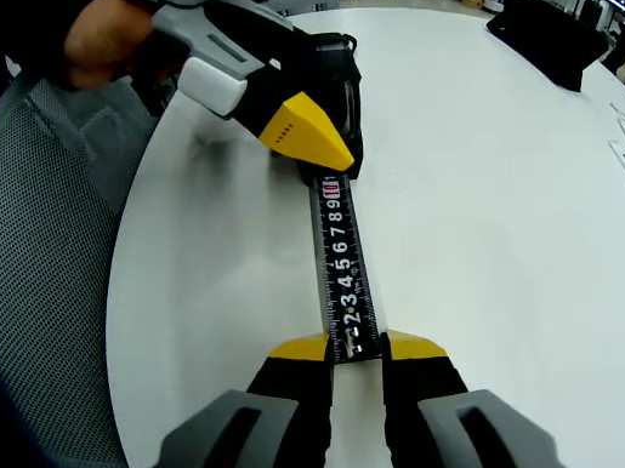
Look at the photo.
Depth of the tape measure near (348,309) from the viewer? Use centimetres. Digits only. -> 11.8
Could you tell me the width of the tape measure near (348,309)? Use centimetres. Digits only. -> 2.4
